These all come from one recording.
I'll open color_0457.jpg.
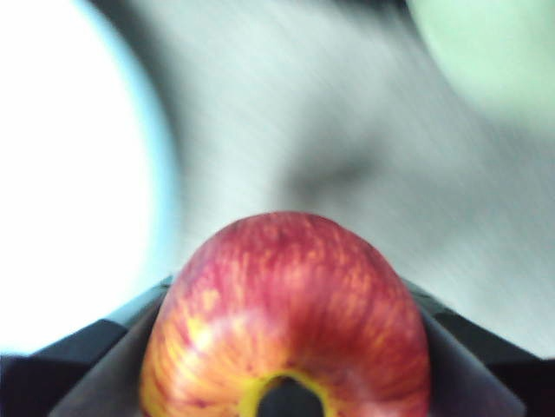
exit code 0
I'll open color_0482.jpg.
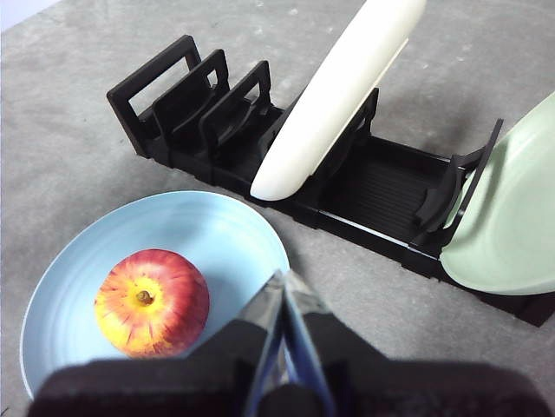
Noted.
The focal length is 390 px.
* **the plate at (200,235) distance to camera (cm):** 35.0
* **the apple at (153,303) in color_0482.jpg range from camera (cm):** 24.9
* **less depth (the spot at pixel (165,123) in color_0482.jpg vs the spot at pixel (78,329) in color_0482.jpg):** spot at pixel (78,329) in color_0482.jpg
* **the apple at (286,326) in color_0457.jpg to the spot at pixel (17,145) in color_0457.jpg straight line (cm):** 18.8
